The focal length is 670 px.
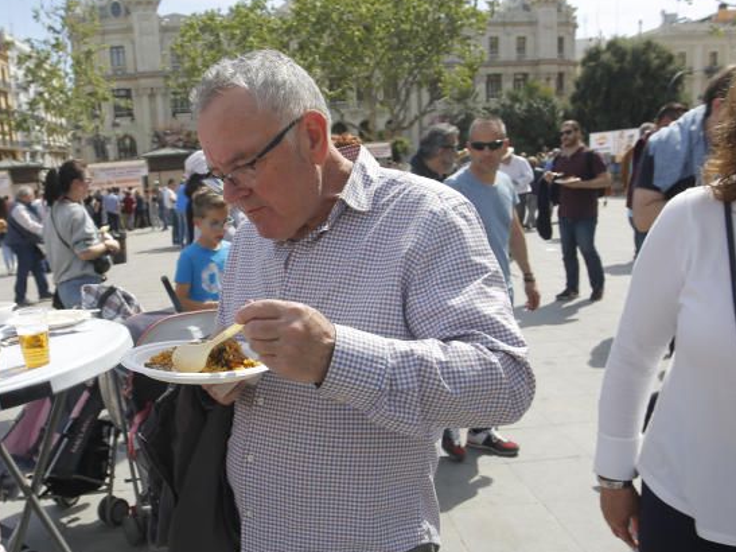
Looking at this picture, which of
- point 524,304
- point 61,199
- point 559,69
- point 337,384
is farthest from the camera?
point 559,69

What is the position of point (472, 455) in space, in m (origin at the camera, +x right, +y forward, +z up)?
(0.63, 4.27, -1.12)

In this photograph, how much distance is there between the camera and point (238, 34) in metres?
35.1

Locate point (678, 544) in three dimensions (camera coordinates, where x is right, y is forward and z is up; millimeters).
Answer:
(657, 1561, -582)

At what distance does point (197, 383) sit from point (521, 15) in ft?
246

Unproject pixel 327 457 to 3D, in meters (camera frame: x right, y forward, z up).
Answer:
(-0.09, 1.41, -0.39)

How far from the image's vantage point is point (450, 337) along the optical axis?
1.33 m

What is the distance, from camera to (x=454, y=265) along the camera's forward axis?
138 cm

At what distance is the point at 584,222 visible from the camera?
8057 mm

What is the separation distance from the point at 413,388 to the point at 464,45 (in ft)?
120

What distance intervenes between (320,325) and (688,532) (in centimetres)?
96

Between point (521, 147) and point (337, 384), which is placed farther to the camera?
point (521, 147)

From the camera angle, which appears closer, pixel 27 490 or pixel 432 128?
pixel 27 490

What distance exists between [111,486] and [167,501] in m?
2.14

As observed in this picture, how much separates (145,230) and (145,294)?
53.0 feet

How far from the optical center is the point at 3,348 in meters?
2.37

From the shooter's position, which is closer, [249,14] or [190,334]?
[190,334]

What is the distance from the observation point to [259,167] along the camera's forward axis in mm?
1371

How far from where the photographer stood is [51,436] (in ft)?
7.73

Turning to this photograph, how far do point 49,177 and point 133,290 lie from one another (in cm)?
574

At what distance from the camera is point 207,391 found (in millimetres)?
1535

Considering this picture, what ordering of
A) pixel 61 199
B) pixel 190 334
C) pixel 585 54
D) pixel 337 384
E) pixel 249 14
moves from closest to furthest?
pixel 337 384
pixel 190 334
pixel 61 199
pixel 249 14
pixel 585 54

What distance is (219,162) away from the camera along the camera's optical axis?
1.37 m
